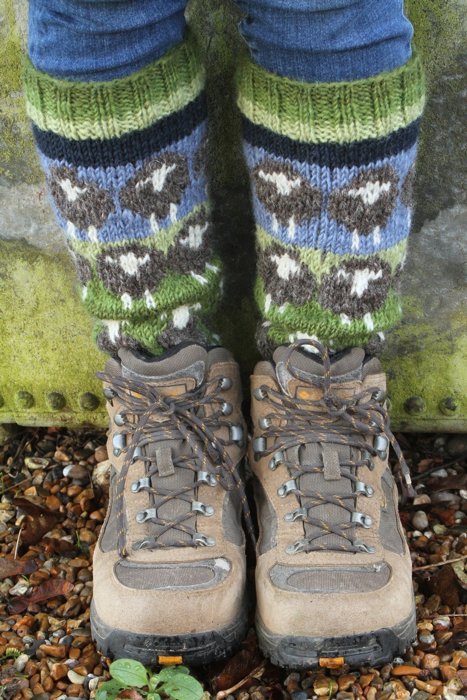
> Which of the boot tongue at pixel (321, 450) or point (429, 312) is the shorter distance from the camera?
the boot tongue at pixel (321, 450)
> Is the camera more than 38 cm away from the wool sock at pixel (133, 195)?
yes
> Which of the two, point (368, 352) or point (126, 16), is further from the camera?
point (368, 352)
